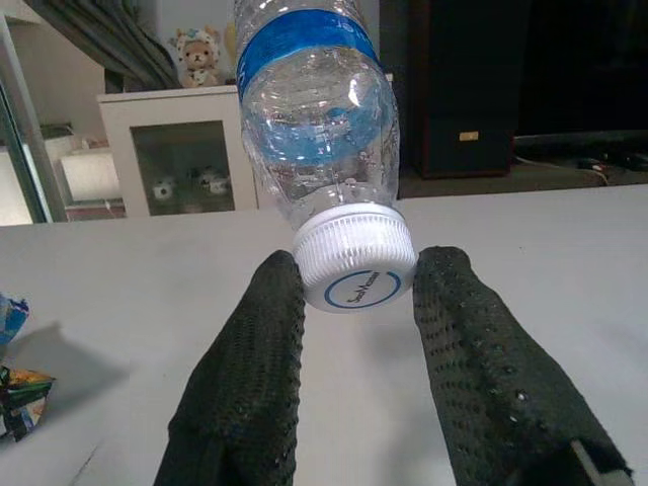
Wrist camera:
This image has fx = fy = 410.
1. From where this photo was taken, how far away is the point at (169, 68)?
Roughly 1161 millimetres.
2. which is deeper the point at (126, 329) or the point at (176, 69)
The farther one is the point at (176, 69).
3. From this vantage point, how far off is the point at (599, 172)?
The point at (599, 172) sits about 1001 millimetres away.
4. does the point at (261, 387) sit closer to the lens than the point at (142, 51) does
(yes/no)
Yes.
